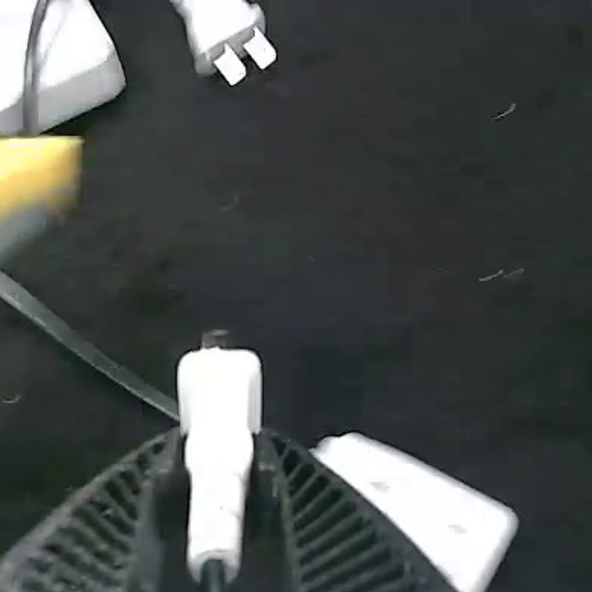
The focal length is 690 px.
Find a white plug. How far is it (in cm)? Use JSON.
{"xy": [217, 458], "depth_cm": 12.3}
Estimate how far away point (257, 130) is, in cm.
23.7
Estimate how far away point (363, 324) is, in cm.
21.0
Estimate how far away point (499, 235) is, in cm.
21.8
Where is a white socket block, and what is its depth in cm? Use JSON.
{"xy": [417, 510], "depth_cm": 16.9}
